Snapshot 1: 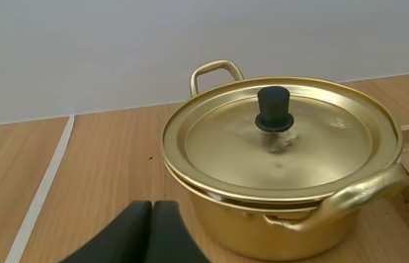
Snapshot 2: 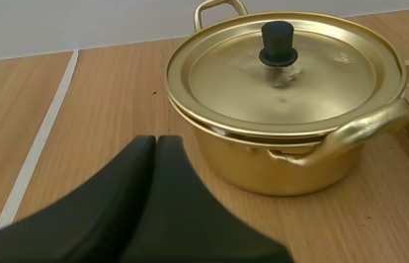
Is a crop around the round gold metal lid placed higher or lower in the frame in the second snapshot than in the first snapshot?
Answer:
Higher
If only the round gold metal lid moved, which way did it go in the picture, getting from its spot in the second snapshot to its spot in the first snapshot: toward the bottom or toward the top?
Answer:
Toward the bottom
